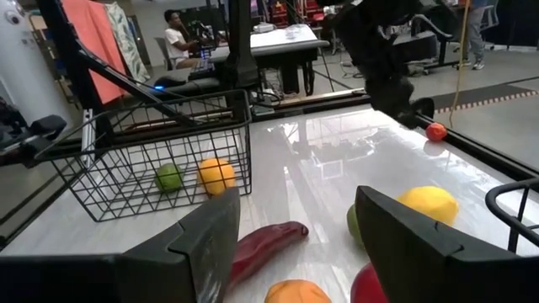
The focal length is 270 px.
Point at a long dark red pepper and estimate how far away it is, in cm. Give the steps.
Position in the image: (264, 242)
Edges: (250, 234), (269, 260)
Size in the image = √((269 - 250)² + (260 - 234)²) = 32 px
Actual size ≈ 3.3 cm
Depth = focal length × actual size / size in the image = 270 × 3.3 / 32 = 27.8 cm
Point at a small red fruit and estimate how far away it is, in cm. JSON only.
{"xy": [436, 131], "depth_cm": 48.6}
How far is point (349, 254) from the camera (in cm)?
29.1
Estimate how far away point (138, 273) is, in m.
0.041
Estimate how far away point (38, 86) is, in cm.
329.8
